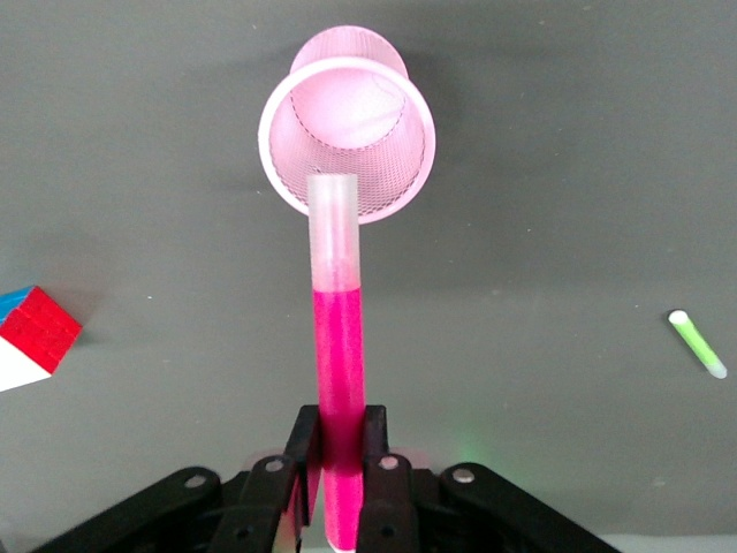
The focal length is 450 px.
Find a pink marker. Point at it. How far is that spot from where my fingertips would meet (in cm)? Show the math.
Where the fingertips would meet: at (344, 450), depth ~ 16.4 cm
Pink marker: at (334, 192), depth ~ 13.0 cm
Ahead = object depth - fingertip depth = 13.0 - 16.4 = -3.4 cm
Right of the fingertips ~ -0.1 cm
Down from the fingertips ~ -8.8 cm
Total distance = sqrt(ahead**2 + right**2 + down**2) = sqrt((-3.4)**2 + (-0.1)**2 + (-8.8)**2) = 9.4 cm
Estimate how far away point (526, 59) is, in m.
0.291
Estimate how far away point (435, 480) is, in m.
0.119
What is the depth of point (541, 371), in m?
0.500
